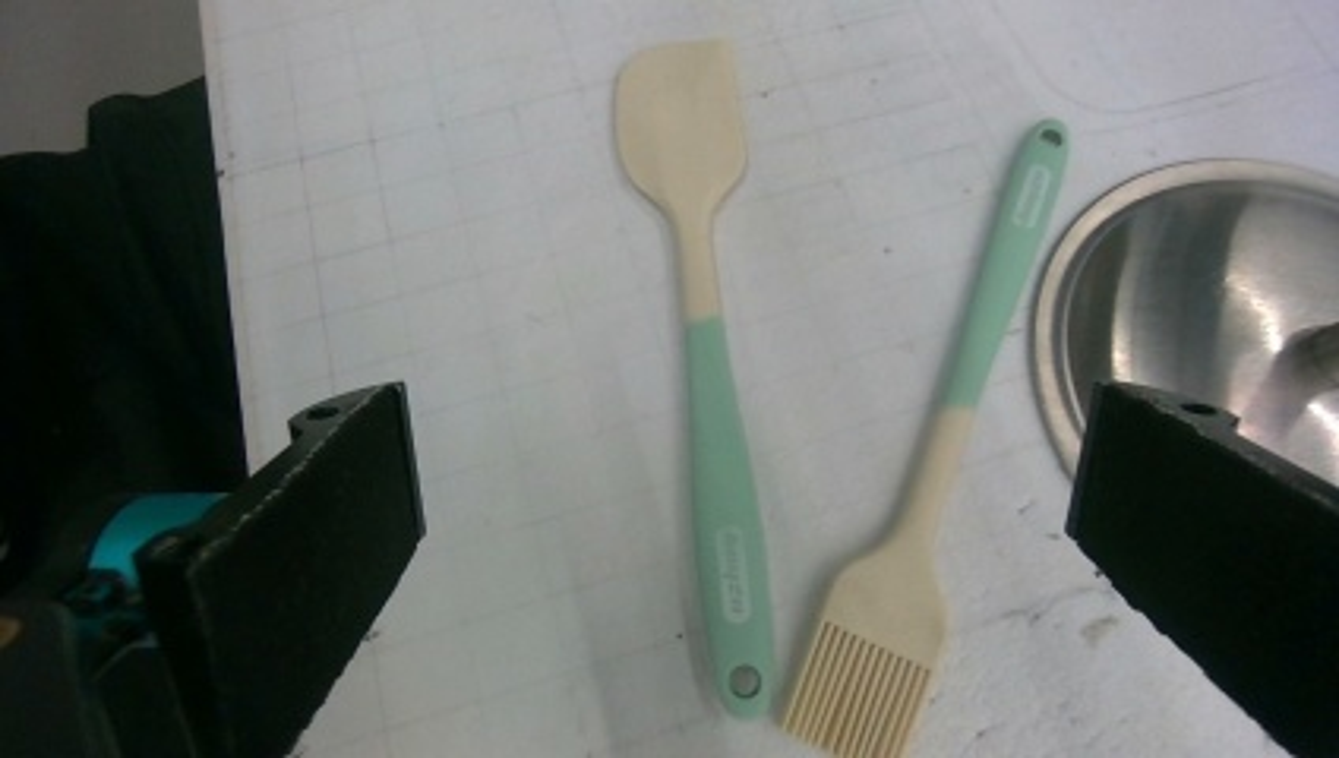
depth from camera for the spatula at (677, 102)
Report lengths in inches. 9.1
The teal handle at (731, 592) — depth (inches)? 7.1
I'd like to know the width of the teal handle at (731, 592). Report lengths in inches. 0.7
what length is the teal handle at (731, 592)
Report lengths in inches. 4.2
